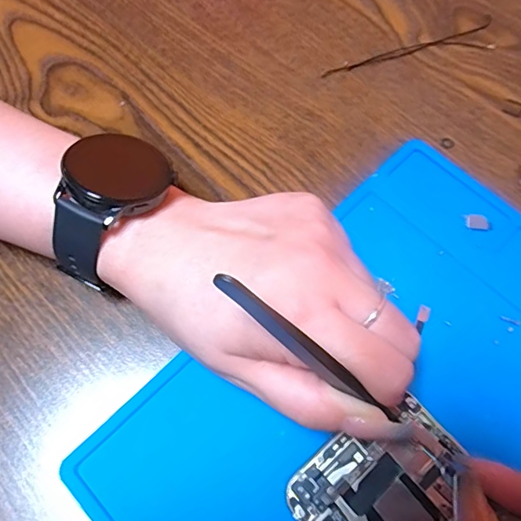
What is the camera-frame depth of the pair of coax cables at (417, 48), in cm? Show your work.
Edge pixels: (321, 74), (493, 45)
Real size across the line of sight ≈ 10.1 cm
Size in pixels = √((493 − 321)² + (74 − 45)²) = 174 px
Focal length ≈ 470 px
Depth = focal length × real size / size in pixels = 470 × 10.1 / 174 = 27.3 cm
